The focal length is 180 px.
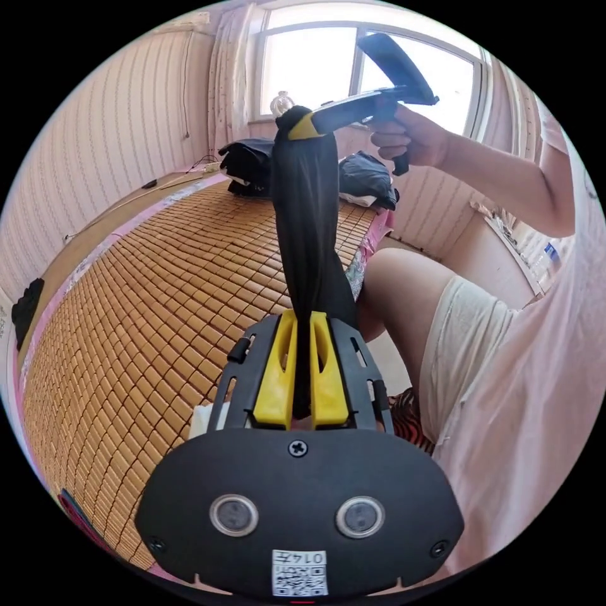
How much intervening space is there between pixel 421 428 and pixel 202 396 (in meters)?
0.350

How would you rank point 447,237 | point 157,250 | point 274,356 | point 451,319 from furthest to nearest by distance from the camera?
point 447,237, point 157,250, point 451,319, point 274,356

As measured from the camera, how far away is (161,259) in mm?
384

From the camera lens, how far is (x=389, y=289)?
340 millimetres

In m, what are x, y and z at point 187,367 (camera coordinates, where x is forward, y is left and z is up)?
(0.236, 0.186, -0.089)

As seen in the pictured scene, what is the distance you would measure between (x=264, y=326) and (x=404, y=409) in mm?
289

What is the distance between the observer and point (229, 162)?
47.1 cm

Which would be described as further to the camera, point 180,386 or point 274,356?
point 180,386

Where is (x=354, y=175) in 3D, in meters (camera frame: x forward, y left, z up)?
(0.527, -0.180, 0.493)

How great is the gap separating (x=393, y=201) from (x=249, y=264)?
0.588 m

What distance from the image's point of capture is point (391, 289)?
33.4 cm

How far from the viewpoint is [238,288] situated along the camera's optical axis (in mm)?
332

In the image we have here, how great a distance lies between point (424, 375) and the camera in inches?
8.79

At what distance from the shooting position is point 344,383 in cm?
7.3

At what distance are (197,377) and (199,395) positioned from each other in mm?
29

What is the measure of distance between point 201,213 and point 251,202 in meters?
0.192

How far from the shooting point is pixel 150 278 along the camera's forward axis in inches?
13.45

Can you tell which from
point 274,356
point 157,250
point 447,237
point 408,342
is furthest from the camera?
point 447,237

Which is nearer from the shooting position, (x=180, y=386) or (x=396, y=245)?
(x=180, y=386)

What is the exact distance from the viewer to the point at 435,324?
0.227 metres

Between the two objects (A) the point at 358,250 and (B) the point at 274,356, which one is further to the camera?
(A) the point at 358,250

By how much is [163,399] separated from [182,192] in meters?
1.014

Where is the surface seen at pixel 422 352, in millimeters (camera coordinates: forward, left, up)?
(240, -185, -67)
